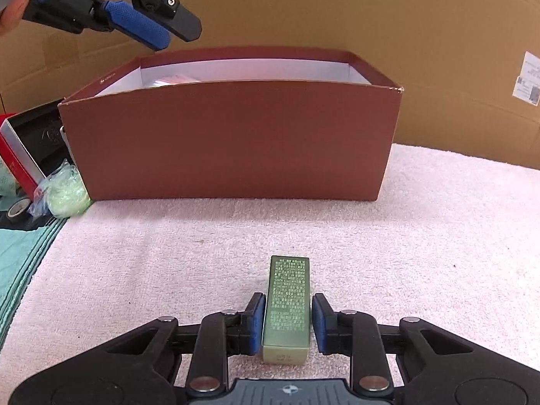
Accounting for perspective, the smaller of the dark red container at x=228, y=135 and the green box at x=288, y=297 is the green box.
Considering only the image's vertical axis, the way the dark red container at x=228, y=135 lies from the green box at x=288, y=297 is up.
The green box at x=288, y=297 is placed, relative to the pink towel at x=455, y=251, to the left in this shot.
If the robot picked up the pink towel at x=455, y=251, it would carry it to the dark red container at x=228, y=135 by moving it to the left in the frame.
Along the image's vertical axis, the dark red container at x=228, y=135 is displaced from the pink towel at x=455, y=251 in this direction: up.
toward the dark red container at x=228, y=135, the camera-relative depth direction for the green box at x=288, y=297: farther
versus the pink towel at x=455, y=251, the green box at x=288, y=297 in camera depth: closer
